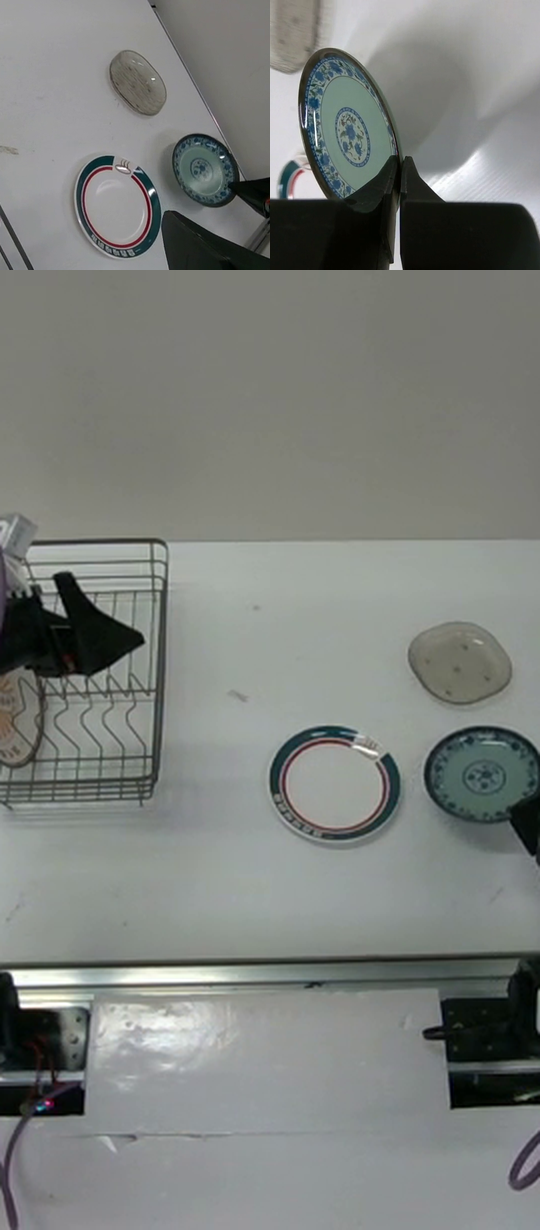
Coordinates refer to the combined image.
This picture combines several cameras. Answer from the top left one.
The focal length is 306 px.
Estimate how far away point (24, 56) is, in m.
0.513
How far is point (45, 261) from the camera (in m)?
0.424
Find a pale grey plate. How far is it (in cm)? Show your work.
Pixel: (137, 82)
Endpoints: (114, 56), (161, 108)
Size in the image = sqrt((161 - 114)^2 + (108 - 56)^2) = 70 px
Real size: about 14.7 cm
Depth = focal length * real size / size in the image = 306 * 14.7 / 70 = 64.3 cm
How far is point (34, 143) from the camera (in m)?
0.473
